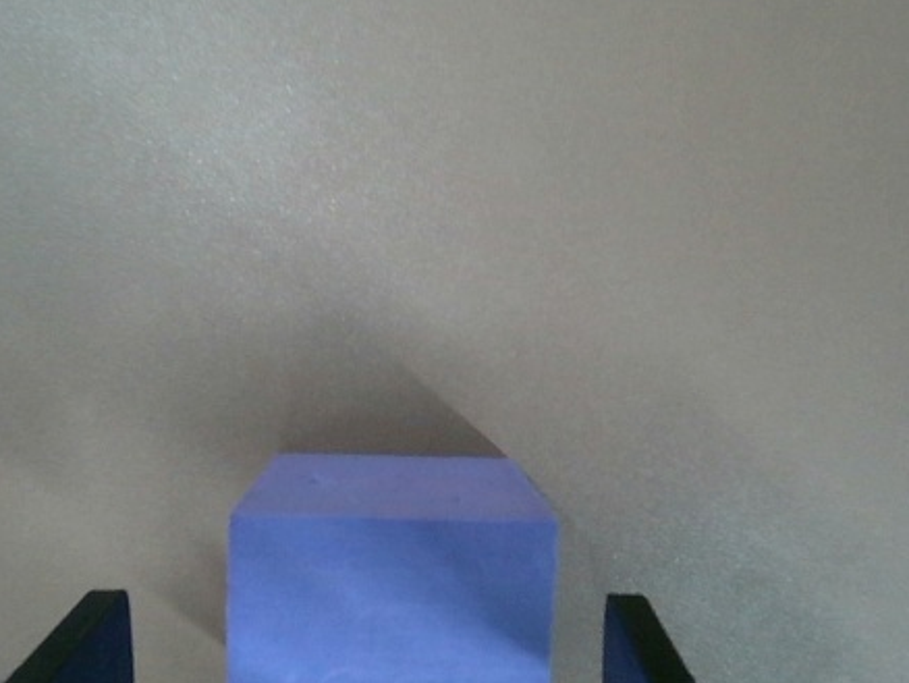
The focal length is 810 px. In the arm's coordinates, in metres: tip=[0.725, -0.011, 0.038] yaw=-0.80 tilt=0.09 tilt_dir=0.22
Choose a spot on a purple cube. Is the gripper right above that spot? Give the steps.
Purple cube: at (387, 640)
Going straight down, the gripper lands at: (367, 638)
Offset right in the image: about 0.004 m
Offset up in the image: about 0.006 m
Image right, in the arm's axes = (cos(yaw), sin(yaw)) = (cos(-0.80), sin(-0.80)) = (0.697, -0.717)
Image up, in the arm's axes = (-sin(yaw), cos(yaw)) = (0.717, 0.697)
Move = offset right * image right + offset up * image up = 0.004 * (0.697, -0.717) + 0.006 * (0.717, 0.697) = (0.007, 0.001) m
Target = tip + move = (0.725, -0.011) + (0.007, 0.001) = (0.732, -0.010) m
Length of the move = sqrt(0.007^2 + 0.001^2) = 0.007 m
Lined up (within 0.02 m)? 0.007 < 0.02, so yes
